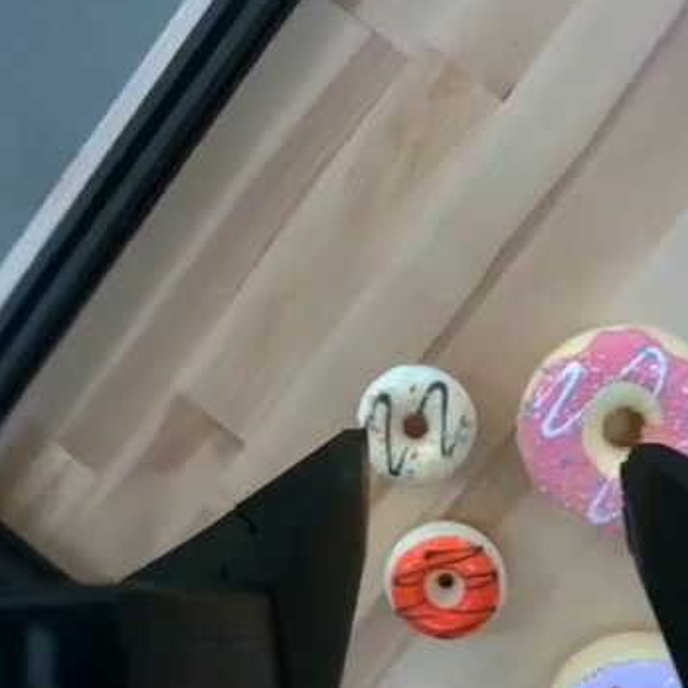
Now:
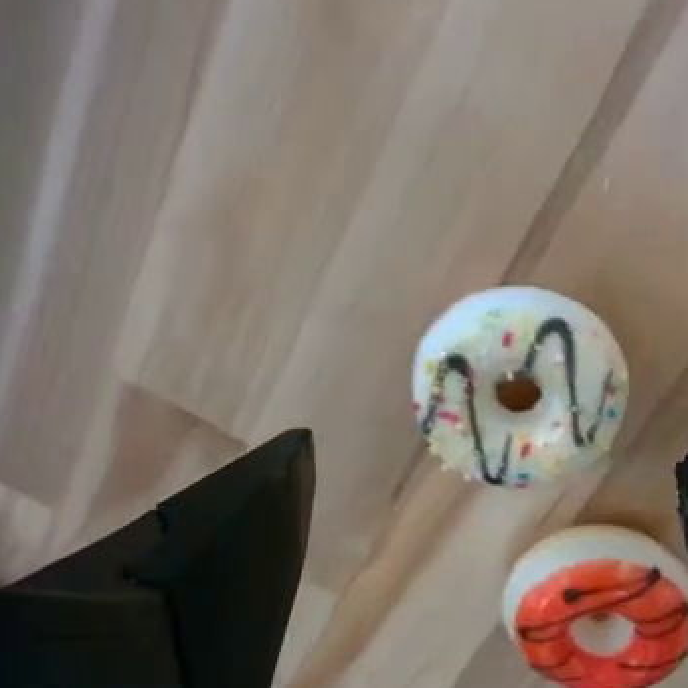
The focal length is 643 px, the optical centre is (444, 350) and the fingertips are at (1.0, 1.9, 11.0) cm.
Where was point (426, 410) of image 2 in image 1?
[363, 424]
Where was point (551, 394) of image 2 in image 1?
[433, 426]
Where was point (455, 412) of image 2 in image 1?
[378, 427]
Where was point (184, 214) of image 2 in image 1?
[249, 300]
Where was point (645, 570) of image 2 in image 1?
[474, 544]
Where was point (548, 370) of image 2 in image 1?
[432, 410]
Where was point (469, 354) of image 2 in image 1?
[391, 394]
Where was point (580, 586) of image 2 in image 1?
[434, 548]
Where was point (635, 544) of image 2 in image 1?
[471, 532]
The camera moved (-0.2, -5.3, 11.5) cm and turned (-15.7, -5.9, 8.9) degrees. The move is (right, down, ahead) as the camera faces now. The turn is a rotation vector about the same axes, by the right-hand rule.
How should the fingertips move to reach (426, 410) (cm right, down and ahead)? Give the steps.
In image 1: (363, 424)
Lens distortion: small
Without the rotation = (363, 424) rotated by (15.7, 5.9, -8.9) degrees = (428, 254)
Parallax in y = 254 - 410 = -156 px
Pixels from centre = 254 - 350 = -96 px
Depth = (focal length * move down - pixels from centre * move ahead) / parallax = (643 * (-5.3) - (-96) * 11.5) / (-156) = (-3407.9 - (-1104)) / (-156) = -2303.9 / (-156) = 14.8 cm
Right of the camera = (x - centre x) * depth / focal length = (426 - 444) * 14.8 / 643 = -0.4 cm
Down from the camera = (y - centre y) * depth / focal length = (410 - 350) * 14.8 / 643 = 1.4 cm
From the fingertips = (right, down, depth) - fingertips = (-0.4, 1.4, 14.8) - (1.0, 1.9, 11.0) = (-1.4, -0.5, 3.8) cm
If I closed now, would that point be between the fingertips? no
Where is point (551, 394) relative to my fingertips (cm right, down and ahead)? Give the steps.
In image 1: (433, 426)
Lens distortion: small
Without the rotation = (433, 426) rotated by (15.7, 5.9, -8.9) degrees = (498, 245)
Parallax in y = 245 - 394 = -149 px
Pixels from centre = 245 - 350 = -105 px
Depth = (focal length * move down - pixels from centre * move ahead) / parallax = (643 * (-5.3) - (-105) * 11.5) / (-149) = (-3407.9 - (-1207.5)) / (-149) = -2200.4 / (-149) = 14.8 cm
Right of the camera = (x - centre x) * depth / focal length = (551 - 444) * 14.8 / 643 = 2.5 cm
Down from the camera = (y - centre y) * depth / focal length = (394 - 350) * 14.8 / 643 = 1.0 cm
From the fingertips = (right, down, depth) - fingertips = (2.5, 1.0, 14.8) - (1.0, 1.9, 11.0) = (1.5, -0.9, 3.8) cm
If I closed now, would that point be between the fingertips? no
